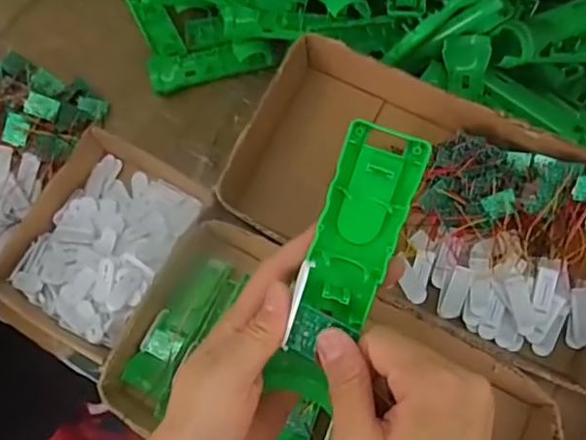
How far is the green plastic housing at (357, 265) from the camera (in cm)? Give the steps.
Endpoints: (394, 131), (303, 398)
Actual size ≈ 14.8 cm
Size in the image = √((394 − 303)² + (398 − 131)²) = 282 px
Focal length ≈ 580 px
Distance from the camera = focal length × actual size ÷ size in the image = 580 × 14.8 ÷ 282 = 30.4 cm
